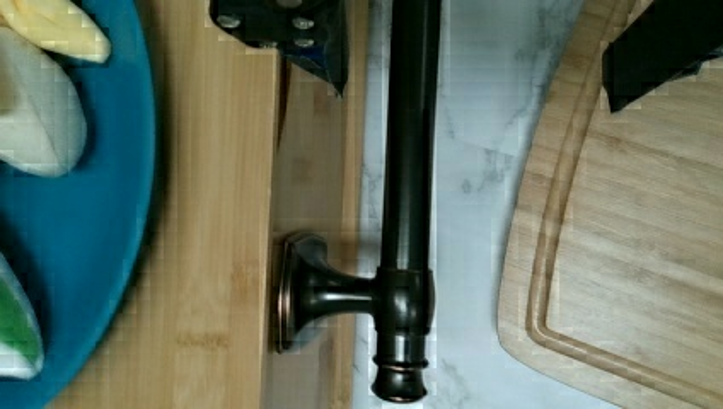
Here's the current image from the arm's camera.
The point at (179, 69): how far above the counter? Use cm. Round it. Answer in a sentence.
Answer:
It's 13cm up.
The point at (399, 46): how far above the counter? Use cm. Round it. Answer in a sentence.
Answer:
It's 9cm up.
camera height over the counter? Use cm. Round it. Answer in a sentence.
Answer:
It's 31cm up.
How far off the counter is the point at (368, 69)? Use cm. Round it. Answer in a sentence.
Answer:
It's 0cm up.
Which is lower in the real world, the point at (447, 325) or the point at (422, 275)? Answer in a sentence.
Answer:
The point at (447, 325) is lower.
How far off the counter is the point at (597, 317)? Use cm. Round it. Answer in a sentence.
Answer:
Its height is 2cm.
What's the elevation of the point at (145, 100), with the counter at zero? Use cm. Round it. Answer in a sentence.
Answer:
Its height is 15cm.
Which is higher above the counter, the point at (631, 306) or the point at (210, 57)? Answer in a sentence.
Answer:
The point at (210, 57) is higher.
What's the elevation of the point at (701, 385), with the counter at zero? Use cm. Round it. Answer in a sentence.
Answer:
It's 2cm up.
